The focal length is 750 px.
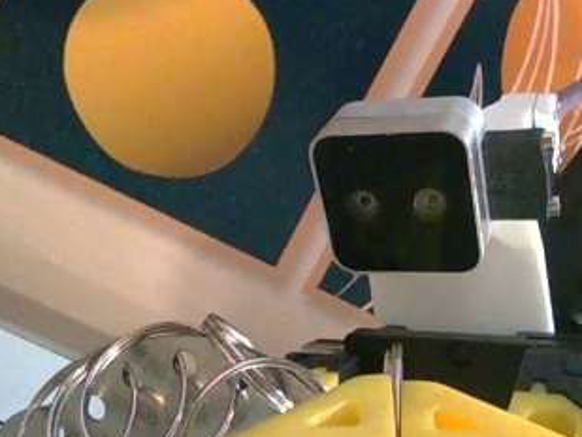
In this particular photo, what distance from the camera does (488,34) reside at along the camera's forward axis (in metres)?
0.60

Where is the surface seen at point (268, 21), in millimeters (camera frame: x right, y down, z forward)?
(-18, -164, 614)

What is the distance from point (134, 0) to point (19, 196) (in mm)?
201

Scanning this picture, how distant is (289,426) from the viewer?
8.1 centimetres

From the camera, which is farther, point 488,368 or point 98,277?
point 98,277

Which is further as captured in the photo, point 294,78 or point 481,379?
point 294,78

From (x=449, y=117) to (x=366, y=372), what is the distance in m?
0.07

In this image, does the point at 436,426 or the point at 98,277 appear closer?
the point at 436,426

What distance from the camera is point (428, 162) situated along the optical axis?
180 mm

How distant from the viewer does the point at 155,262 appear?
69.0cm

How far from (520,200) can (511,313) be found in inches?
1.35

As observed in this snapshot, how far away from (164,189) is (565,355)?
52.5 cm

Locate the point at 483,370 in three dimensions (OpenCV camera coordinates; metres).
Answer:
(0.049, 0.039, 0.190)

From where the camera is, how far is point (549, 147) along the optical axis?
17.9 centimetres

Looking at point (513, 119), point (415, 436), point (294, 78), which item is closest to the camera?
point (415, 436)

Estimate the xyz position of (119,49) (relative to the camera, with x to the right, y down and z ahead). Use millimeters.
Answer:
(-142, -142, 634)

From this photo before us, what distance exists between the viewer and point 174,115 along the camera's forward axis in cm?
64.8

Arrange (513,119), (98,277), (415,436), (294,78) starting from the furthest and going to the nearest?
(98,277)
(294,78)
(513,119)
(415,436)

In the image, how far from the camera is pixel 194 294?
69.7cm

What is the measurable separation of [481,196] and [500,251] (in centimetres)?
1.9

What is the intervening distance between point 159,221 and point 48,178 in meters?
0.10

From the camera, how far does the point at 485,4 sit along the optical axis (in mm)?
591

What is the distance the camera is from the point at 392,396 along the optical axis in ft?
0.28
